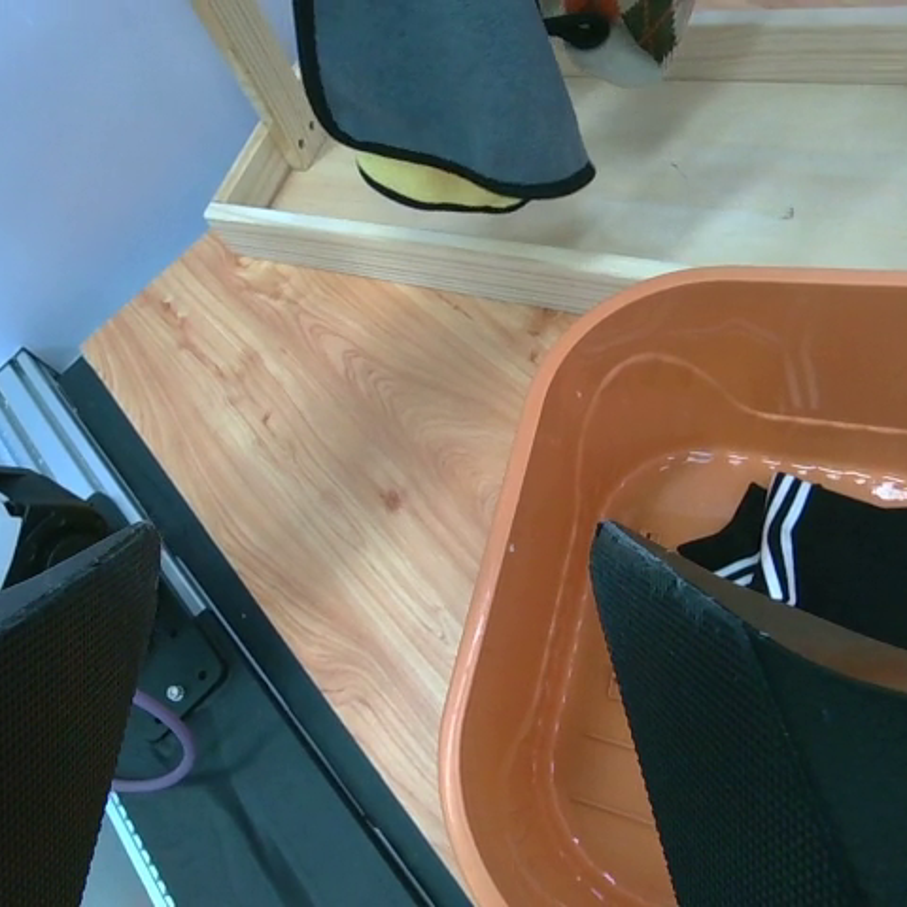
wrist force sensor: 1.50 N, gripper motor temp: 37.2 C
1. How far must the end effector move forward until its tips are level with the point near 862,558, in centimetres?
11.0 centimetres
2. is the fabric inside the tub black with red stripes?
No, the stripes on the black fabric are white.
3. How far must I translate sideways so my jaws align with the point near 862,558, in centimetres?
right by 23.9 centimetres
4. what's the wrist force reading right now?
The wrist force sensor reads 1.50 N.
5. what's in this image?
A wrist camera view of two dark textured gripper fingers over a wood-grain surface, with a plastic tub, a wooden frame and some fabric items in view.
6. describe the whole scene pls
Two dark gripper fingers reach in from the bottom, one of them over an orange plastic tub holding black fabric with white stripes. Behind the tub is a pale wooden frame, with a grey-blue cloth edged in black hanging over it. At the lower left, next to the wood-grain surface, there's a metal rail and a purple cable.
